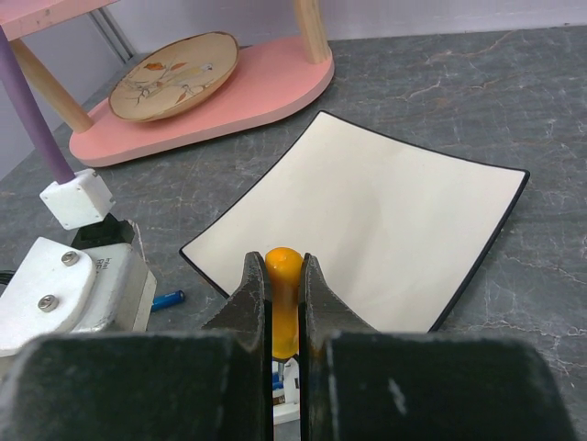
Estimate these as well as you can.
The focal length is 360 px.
distance from camera to the spot at pixel (83, 274):
12.7 cm
the spot at pixel (171, 77) z-depth:
52.1 cm
3D dist the spot at pixel (496, 305) to the spot at pixel (171, 77):
49.8 cm
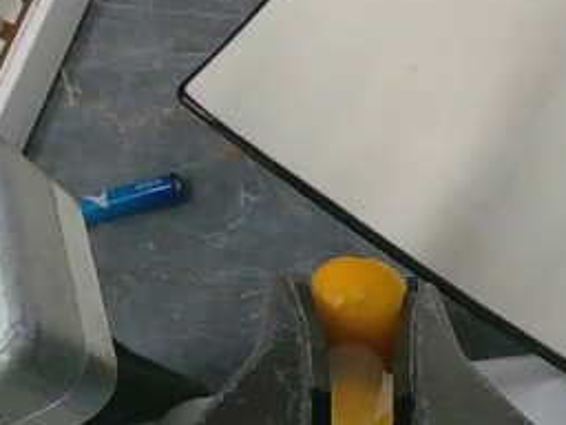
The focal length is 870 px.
distance from camera to the spot at pixel (87, 83):
35.6 cm
the spot at pixel (326, 410) z-depth:
11.1 cm
3D dist the spot at pixel (87, 83) to the spot at pixel (111, 410):
14.9 cm
